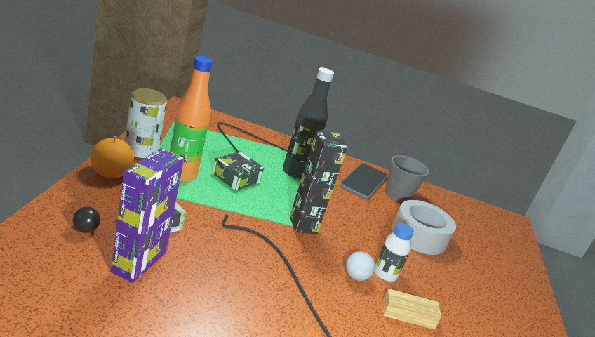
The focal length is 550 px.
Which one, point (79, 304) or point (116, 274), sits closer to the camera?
point (79, 304)

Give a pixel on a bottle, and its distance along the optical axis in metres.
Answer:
[394, 253], 0.911 metres

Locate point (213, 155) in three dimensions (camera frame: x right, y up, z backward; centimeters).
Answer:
(-17.4, 2.7, -114.9)

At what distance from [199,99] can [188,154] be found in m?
0.108

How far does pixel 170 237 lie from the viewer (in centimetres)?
88.5

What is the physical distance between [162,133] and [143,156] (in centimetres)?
13.0

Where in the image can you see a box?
(238,170)

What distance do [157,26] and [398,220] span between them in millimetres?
1620

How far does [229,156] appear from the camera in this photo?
1.087m

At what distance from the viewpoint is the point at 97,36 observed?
7.811 ft

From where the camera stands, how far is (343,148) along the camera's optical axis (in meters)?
0.914

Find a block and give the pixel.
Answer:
(411, 309)

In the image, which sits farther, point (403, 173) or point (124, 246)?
point (403, 173)

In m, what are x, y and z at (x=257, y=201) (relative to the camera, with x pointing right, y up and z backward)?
(-0.076, -0.062, -1.042)

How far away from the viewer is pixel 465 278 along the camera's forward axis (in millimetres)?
1006

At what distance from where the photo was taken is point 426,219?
1.113 metres

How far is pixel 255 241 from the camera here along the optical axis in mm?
936

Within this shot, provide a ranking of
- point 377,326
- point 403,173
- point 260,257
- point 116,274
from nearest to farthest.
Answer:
point 116,274 < point 377,326 < point 260,257 < point 403,173

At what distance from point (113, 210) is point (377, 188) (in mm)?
564

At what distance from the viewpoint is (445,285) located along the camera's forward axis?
3.185ft
